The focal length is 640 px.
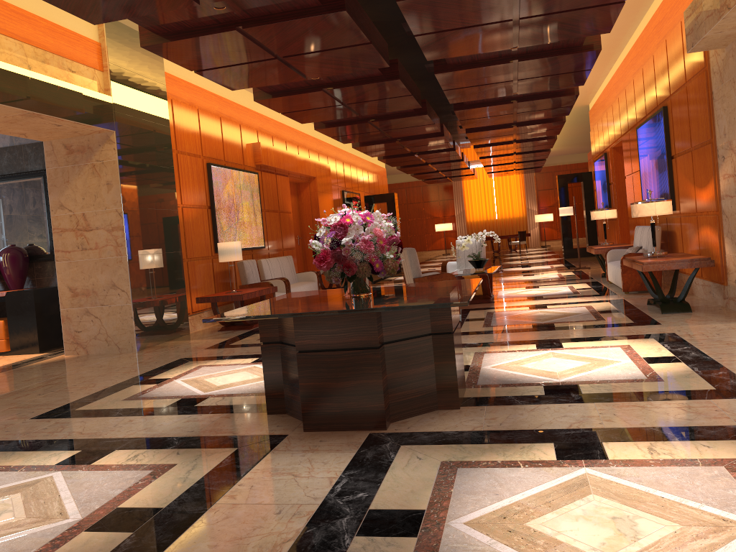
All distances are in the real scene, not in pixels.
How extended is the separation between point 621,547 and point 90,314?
7.27 m

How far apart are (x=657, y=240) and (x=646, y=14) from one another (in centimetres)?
353

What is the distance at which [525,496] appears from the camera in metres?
2.68

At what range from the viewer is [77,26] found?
24.5ft

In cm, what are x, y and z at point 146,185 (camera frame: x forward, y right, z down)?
(841, -292, -85)

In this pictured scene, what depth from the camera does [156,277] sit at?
8444 mm

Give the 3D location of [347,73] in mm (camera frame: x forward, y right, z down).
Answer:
(8585, -276, -2384)

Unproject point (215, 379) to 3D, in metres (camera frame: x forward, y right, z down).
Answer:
(5.75, -1.38, 1.16)

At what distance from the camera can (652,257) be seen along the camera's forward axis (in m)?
7.54

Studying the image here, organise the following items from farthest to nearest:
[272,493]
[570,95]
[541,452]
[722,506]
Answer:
[570,95] > [541,452] > [272,493] > [722,506]

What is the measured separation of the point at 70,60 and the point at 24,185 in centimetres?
291

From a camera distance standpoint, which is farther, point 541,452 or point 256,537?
point 541,452

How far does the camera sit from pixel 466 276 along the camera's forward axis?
30.7 feet

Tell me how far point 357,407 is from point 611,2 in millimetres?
4993

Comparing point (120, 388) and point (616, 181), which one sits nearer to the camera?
point (120, 388)

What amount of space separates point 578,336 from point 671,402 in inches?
94.7

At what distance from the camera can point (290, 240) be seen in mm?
13732

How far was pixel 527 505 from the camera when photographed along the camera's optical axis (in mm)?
2585

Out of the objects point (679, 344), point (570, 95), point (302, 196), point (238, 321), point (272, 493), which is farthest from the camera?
point (302, 196)

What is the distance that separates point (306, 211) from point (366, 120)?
4.26m

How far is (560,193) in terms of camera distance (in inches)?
743

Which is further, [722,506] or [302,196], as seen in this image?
[302,196]

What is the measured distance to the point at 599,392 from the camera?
4149 millimetres
